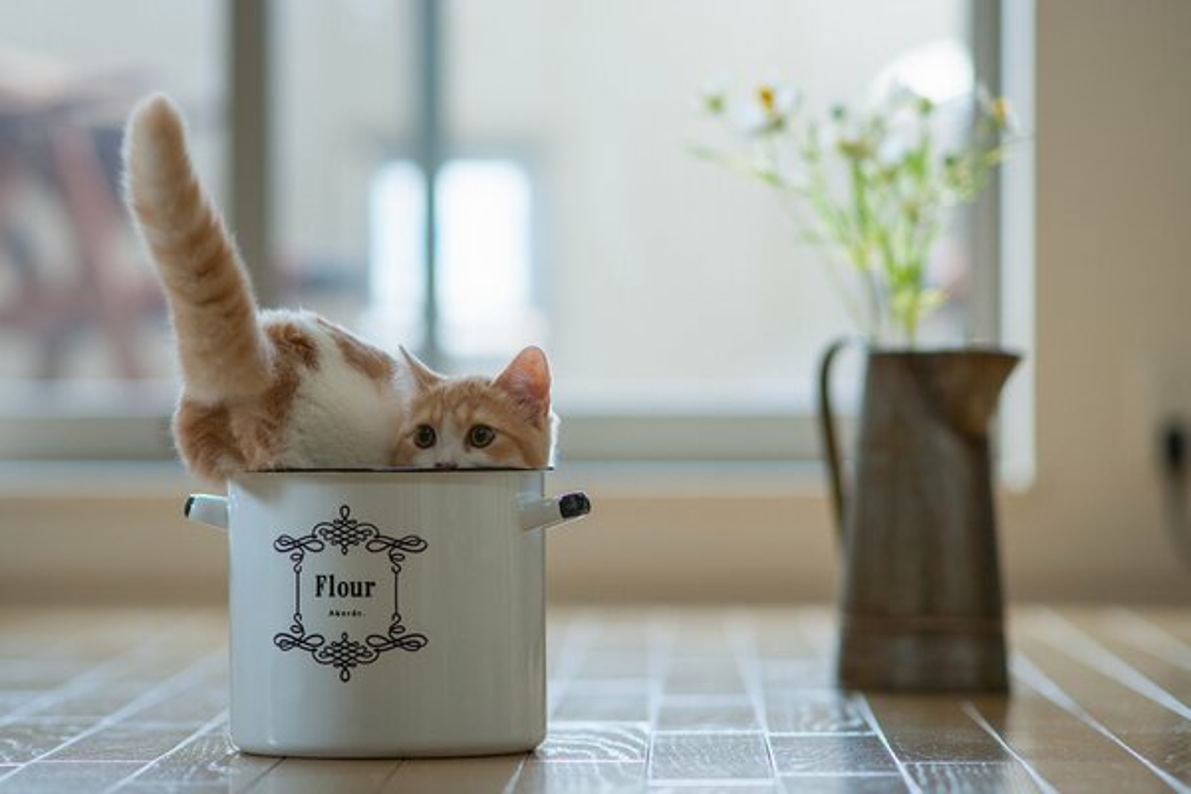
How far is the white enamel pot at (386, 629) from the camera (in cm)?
157.8
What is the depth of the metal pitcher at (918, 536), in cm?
196.8
